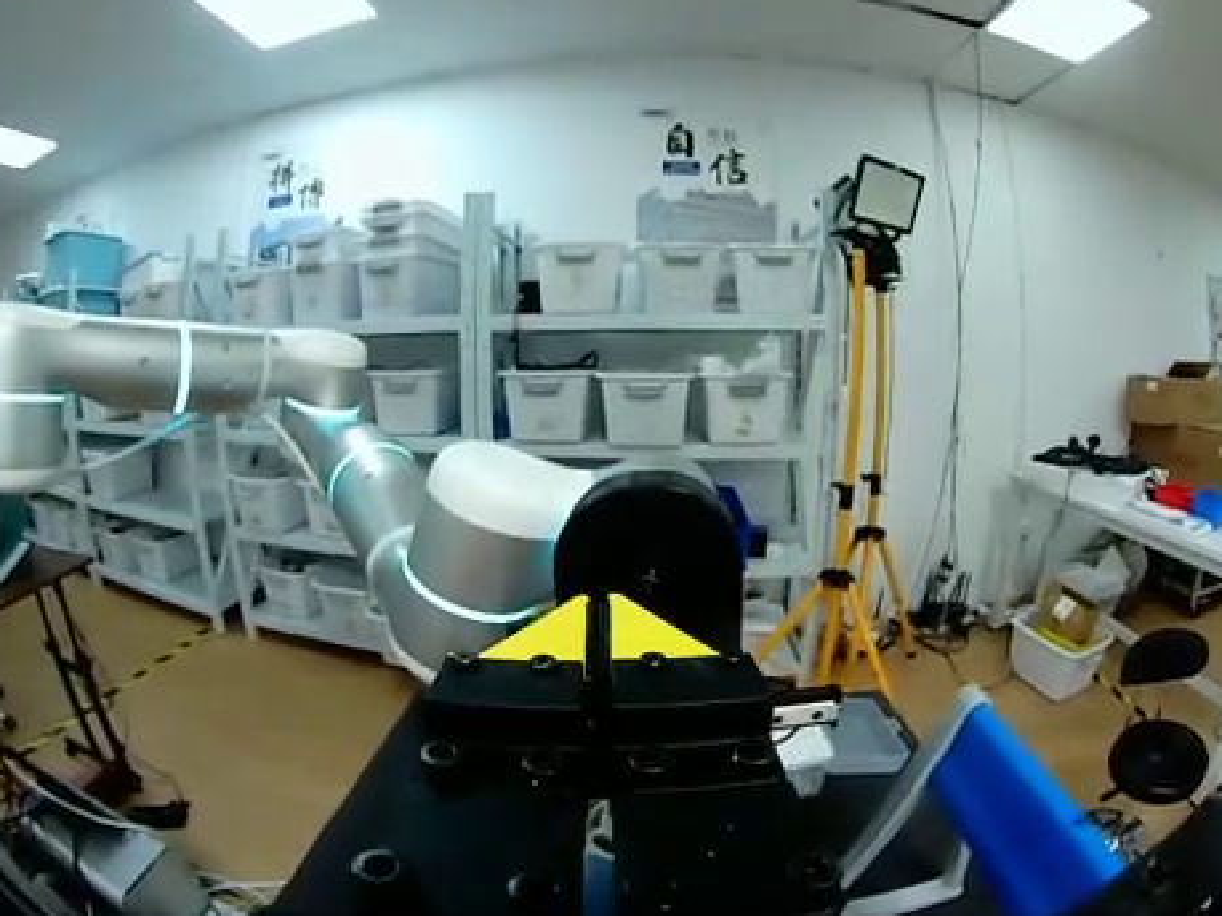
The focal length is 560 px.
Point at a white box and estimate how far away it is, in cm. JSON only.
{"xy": [547, 400], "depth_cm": 176.9}
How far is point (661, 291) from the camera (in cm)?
180.9
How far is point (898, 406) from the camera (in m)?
2.24
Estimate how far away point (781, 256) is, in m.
1.72
